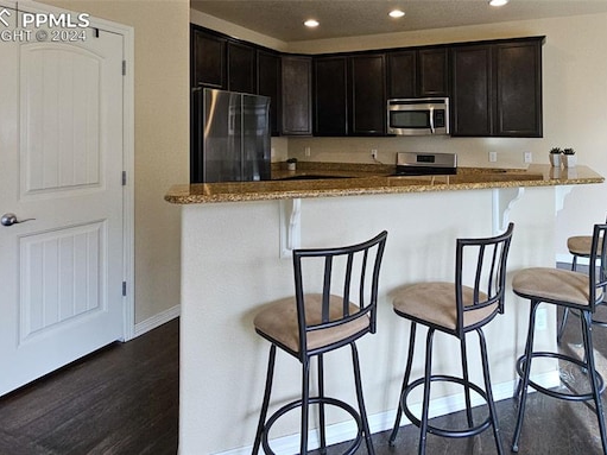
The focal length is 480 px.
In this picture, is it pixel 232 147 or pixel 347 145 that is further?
pixel 347 145

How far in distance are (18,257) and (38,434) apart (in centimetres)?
92

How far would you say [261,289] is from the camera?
199cm

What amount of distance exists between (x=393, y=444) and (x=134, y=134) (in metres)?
2.48

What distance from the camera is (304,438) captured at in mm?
1592

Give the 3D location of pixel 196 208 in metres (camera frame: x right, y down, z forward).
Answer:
(-0.40, -0.07, 1.85)

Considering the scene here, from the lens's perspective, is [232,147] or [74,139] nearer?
[74,139]

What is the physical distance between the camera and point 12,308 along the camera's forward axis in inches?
102

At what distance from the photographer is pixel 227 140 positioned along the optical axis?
4.17 meters

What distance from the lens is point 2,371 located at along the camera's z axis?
2.55 metres

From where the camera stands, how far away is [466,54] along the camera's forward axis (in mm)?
5158

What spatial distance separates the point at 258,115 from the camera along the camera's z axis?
14.6 feet

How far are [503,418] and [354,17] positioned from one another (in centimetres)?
432

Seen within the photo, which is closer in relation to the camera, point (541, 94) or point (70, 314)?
point (70, 314)

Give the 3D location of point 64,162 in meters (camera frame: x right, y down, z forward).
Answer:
(-1.37, -0.38, 2.83)

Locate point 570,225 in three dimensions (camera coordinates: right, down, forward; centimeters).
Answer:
(302, -3, 534)

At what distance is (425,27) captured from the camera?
5.61 metres

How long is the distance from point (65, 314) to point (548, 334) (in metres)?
2.74

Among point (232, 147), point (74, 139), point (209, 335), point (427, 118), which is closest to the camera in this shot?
point (209, 335)

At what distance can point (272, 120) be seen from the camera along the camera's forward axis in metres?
5.67

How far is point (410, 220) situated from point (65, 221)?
1982 mm

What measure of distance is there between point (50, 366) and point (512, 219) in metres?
2.70

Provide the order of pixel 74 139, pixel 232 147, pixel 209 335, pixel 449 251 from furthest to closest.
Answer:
1. pixel 232 147
2. pixel 74 139
3. pixel 449 251
4. pixel 209 335
